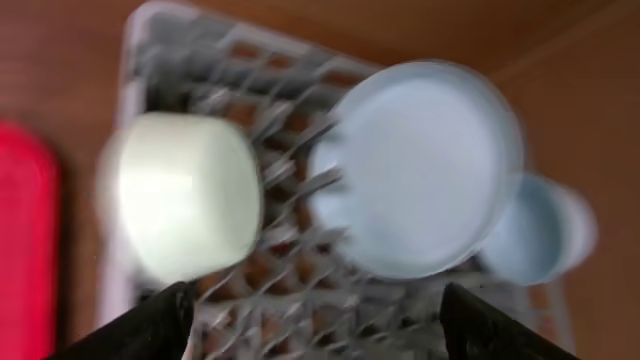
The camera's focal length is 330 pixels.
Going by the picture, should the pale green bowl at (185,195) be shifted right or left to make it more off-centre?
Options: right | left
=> left
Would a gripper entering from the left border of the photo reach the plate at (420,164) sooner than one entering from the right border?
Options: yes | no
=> no
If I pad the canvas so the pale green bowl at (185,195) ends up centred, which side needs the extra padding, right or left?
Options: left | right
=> left
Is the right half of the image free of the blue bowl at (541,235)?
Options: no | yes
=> no
